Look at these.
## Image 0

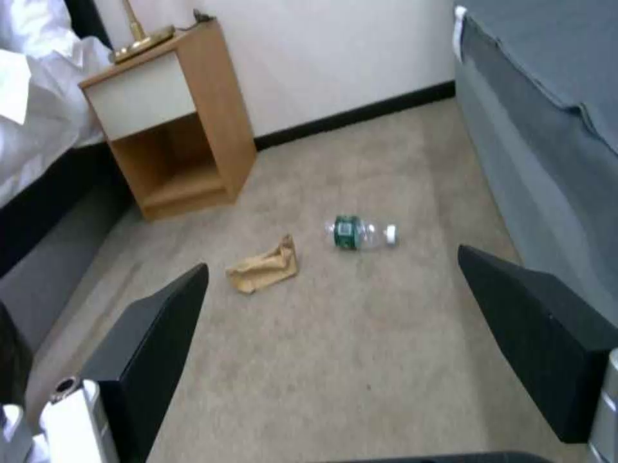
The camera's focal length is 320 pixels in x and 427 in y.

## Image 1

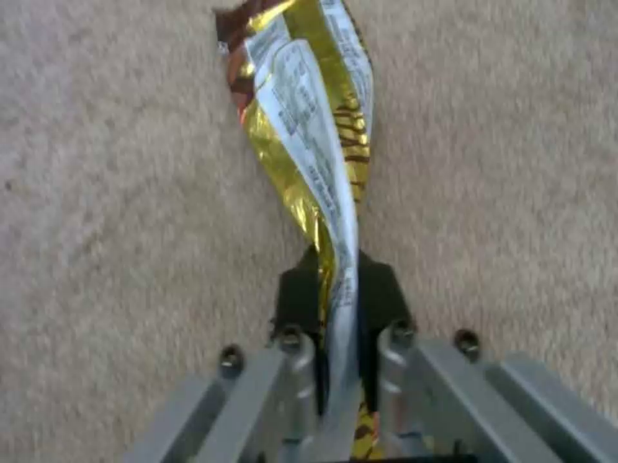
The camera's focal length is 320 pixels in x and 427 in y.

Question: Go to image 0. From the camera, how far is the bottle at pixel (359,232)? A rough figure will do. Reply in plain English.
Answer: The bottle at pixel (359,232) sits 30 inches from the camera.

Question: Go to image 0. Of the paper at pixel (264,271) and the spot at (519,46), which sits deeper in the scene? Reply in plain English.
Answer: From the camera's viewpoint, the farther of the paper at pixel (264,271) and the spot at (519,46) is the paper at pixel (264,271).

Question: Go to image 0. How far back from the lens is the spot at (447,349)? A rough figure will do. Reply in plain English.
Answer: The spot at (447,349) sits 22 inches from the camera.

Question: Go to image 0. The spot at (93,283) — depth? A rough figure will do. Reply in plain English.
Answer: Seen from the camera, the spot at (93,283) lies at a depth of 42 inches.

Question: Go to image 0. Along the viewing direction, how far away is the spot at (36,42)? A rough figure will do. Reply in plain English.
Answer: The distance between the lens and the spot at (36,42) is 42 inches.

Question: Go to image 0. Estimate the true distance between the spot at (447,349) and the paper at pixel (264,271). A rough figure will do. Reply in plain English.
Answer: Taking depth into account, the spot at (447,349) and the paper at pixel (264,271) are 17 inches apart.

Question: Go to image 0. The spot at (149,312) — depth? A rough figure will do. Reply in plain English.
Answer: Relative to the camera, the spot at (149,312) sits at a depth of 4 inches.

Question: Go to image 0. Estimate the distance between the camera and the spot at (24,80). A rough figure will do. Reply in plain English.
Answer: From where the picture was taken, the spot at (24,80) is about 31 inches away.

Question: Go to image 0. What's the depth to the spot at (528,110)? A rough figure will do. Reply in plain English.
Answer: The camera's distance to the spot at (528,110) comes out to 16 inches.

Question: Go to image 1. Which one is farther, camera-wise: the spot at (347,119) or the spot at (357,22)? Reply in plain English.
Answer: Given the spot at (347,119) and the spot at (357,22), the farther one from the lens is the spot at (357,22).

